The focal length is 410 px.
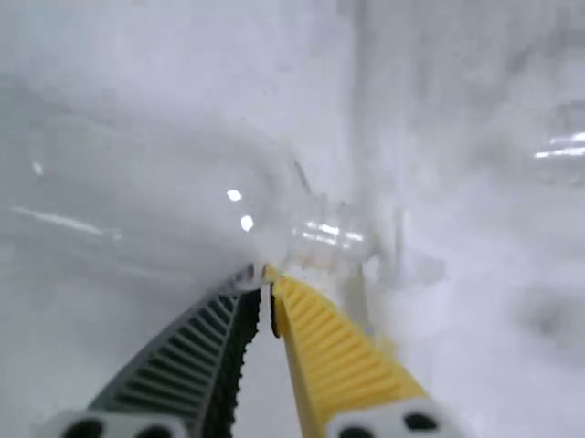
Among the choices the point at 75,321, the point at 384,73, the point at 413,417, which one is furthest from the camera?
the point at 75,321

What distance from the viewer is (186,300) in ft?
0.445

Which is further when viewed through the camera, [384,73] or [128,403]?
[384,73]

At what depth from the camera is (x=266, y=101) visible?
117 millimetres

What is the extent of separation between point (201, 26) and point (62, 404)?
0.137m

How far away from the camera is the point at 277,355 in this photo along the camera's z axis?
138 mm

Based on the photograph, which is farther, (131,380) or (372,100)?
(372,100)

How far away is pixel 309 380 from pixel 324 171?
0.194ft

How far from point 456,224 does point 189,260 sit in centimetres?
8.3

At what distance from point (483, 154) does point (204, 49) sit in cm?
8.3

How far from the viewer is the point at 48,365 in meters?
0.145

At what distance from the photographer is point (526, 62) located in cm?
11.0

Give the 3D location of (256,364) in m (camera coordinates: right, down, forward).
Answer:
(-0.013, 0.049, 0.139)

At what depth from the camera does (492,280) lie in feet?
0.416

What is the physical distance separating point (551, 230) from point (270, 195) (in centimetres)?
8.4

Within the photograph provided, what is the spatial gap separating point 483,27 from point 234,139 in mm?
73

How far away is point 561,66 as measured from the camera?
11.0 cm

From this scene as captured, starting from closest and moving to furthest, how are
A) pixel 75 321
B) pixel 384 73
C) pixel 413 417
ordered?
pixel 413 417 < pixel 384 73 < pixel 75 321

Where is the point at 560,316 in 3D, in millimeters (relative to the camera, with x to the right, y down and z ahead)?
(83, 30, 128)

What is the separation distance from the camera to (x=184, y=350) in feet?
0.310

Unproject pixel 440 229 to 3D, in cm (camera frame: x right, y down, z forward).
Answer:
(4.4, 0.3, 12.4)

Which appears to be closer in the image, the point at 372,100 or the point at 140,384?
the point at 140,384

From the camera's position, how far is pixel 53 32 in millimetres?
116
